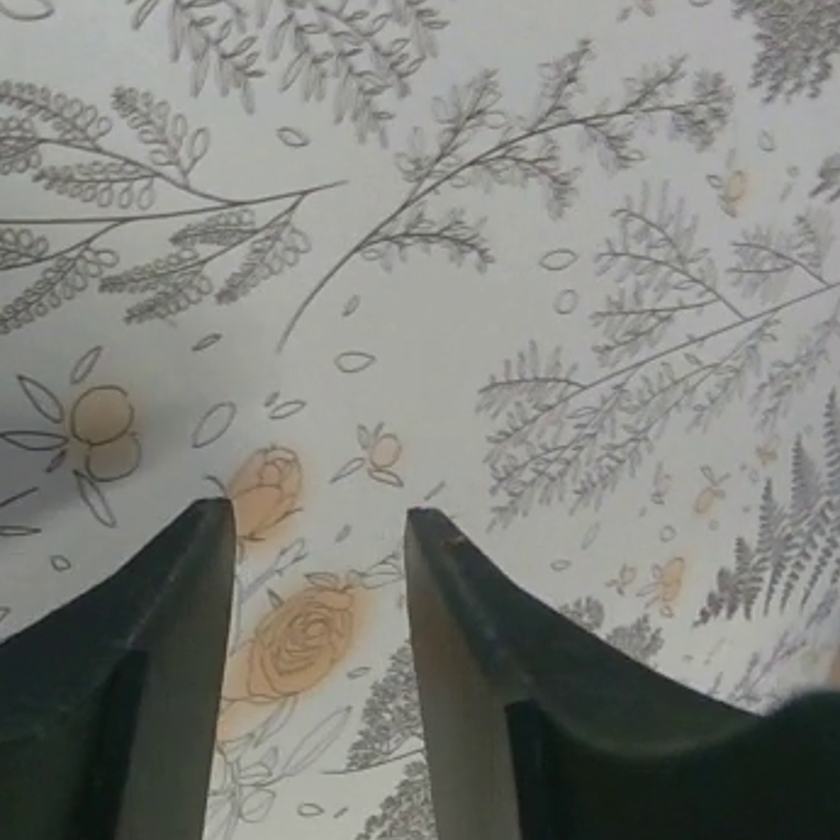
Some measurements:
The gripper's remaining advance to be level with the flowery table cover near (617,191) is 8.8 cm.
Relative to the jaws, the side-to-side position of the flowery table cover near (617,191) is 6.5 cm right.
